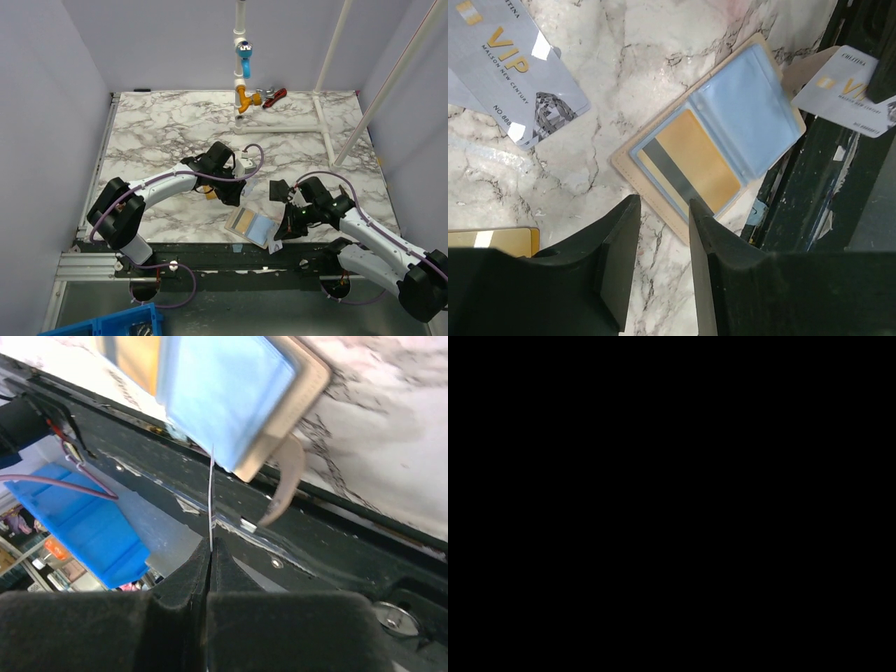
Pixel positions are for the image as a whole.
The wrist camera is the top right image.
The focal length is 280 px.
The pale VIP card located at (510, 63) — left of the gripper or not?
yes
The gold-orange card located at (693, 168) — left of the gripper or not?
no
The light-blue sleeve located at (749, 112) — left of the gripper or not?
no
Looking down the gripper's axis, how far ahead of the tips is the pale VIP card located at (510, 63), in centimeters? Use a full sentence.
The pale VIP card located at (510, 63) lies ahead of the gripper tips, along the gripper axis, by 7.7 cm.
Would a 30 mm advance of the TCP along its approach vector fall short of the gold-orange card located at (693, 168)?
yes
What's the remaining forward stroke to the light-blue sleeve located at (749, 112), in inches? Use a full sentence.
Ignoring sideways offset, the light-blue sleeve located at (749, 112) is ahead of the fingertips along the gripper's pointing direction by 4.0 in.
